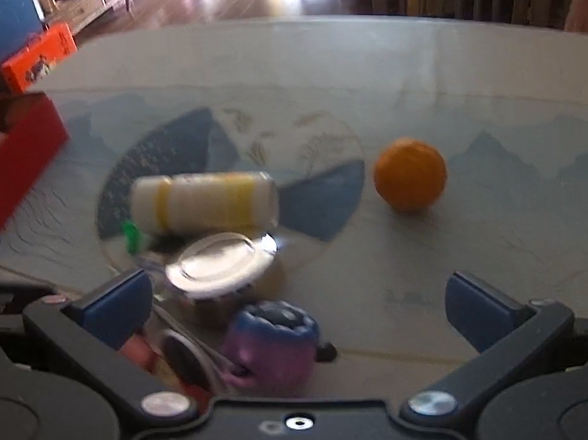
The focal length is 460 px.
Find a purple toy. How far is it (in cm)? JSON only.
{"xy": [274, 341], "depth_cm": 22.0}
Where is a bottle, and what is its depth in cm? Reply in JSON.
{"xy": [204, 207], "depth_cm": 31.6}
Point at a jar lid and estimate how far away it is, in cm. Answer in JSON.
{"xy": [220, 262], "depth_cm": 29.2}
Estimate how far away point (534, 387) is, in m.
0.057
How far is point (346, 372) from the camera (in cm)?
24.9
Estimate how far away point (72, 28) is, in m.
2.477
